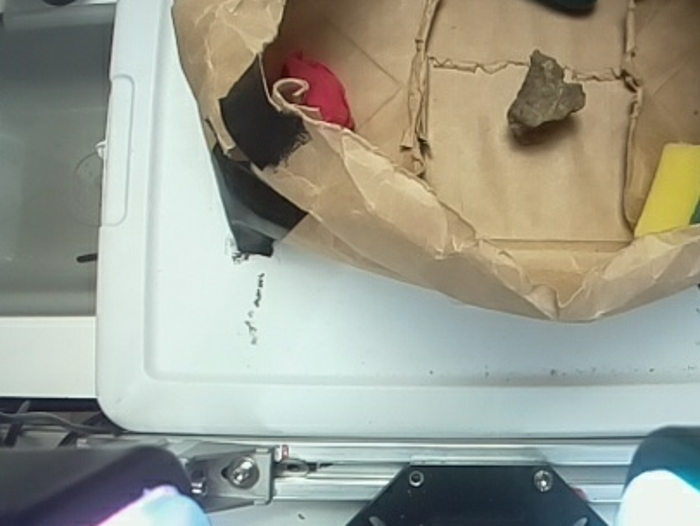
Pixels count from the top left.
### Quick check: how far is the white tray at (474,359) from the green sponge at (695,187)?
Estimated: 13.0 cm.

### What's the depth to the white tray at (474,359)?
Its depth is about 28.4 cm.

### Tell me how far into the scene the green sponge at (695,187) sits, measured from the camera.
Close to 23.8 cm.

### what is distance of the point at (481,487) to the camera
It's 26.5 cm away.

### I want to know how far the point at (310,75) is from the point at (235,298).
That's roughly 11.9 cm.

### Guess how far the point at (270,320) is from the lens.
The camera is 29.9 cm from the point at (270,320).

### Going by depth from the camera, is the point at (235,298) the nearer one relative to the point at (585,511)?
No

